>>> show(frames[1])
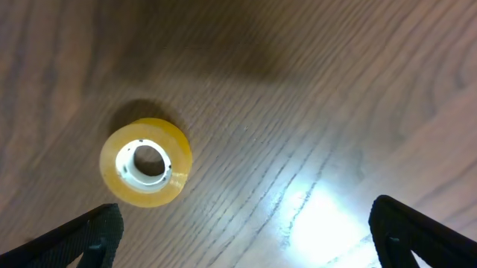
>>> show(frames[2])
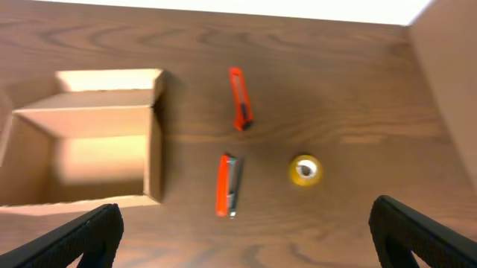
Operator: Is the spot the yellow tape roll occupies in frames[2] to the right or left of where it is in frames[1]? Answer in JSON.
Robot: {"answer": "right"}
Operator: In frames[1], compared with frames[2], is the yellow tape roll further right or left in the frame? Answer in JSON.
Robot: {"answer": "left"}
